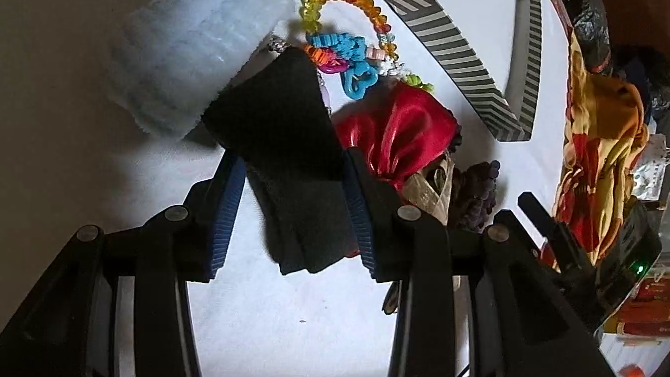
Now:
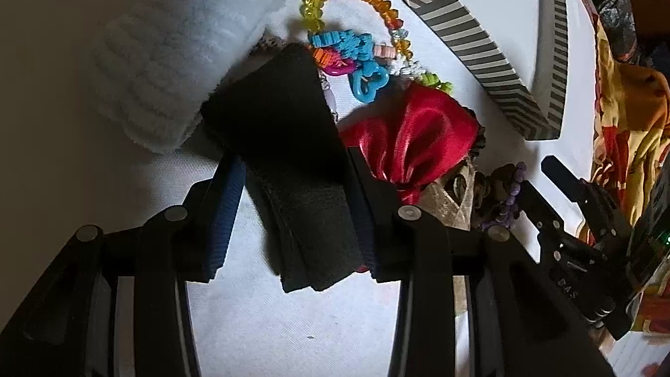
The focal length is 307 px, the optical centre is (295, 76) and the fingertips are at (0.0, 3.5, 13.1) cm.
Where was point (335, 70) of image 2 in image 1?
[330, 68]
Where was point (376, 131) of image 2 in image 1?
[365, 125]
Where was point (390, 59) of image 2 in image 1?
[380, 60]
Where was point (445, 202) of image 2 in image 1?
[426, 191]
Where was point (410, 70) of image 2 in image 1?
[396, 71]
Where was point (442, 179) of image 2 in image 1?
[423, 170]
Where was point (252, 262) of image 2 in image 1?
[250, 246]
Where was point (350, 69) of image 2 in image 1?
[343, 68]
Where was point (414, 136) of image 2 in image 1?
[399, 131]
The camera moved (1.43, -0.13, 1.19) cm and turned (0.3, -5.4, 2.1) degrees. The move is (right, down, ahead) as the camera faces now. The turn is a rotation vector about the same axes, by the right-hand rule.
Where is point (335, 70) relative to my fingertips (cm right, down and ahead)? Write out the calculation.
In image 1: (330, 68)
Lens distortion: small
With the camera's turn undone = (330, 68) rotated by (-0.3, 5.4, -2.1) degrees = (359, 68)
Shift in x = 359 − 335 = 24 px
Pixels from centre = 359 − 295 = 64 px
Depth = (focal length × move right − pixels from centre × move ahead) ÷ shift = (307 × 1.43 − 64 × 1.19) ÷ 24 = (439.01 − 76.16) ÷ 24 = 362.85 ÷ 24 = 15.1 cm
Right of the camera = (x − centre x) × depth ÷ focal length = (335 − 295) × 15.1 ÷ 307 = 2.0 cm
Down from the camera = (y − centre y) × depth ÷ focal length = (70 − 76) × 15.1 ÷ 307 = -0.3 cm
Offset = (right, down, depth) − fingertips = (2.0, -0.3, 15.1) − (0.0, 3.5, 13.1) = (2.0, -3.8, 2.0) cm
Between the fingers? no
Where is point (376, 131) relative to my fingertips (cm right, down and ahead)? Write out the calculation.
In image 1: (365, 125)
Lens distortion: small
With the camera's turn undone = (365, 125) rotated by (-0.3, 5.4, -2.1) degrees = (398, 125)
Shift in x = 398 − 376 = 22 px
Pixels from centre = 398 − 295 = 103 px
Depth = (focal length × move right − pixels from centre × move ahead) ÷ shift = (307 × 1.43 − 103 × 1.19) ÷ 22 = (439.01 − 122.57) ÷ 22 = 316.44 ÷ 22 = 14.4 cm
Right of the camera ≈ 4.0 cm
Down from the camera ≈ 2.7 cm
Offset = (right, down, depth) − fingertips = (4.0, 2.7, 14.4) − (0.0, 3.5, 13.1) = (4.0, -0.8, 1.3) cm
Between the fingers? maybe
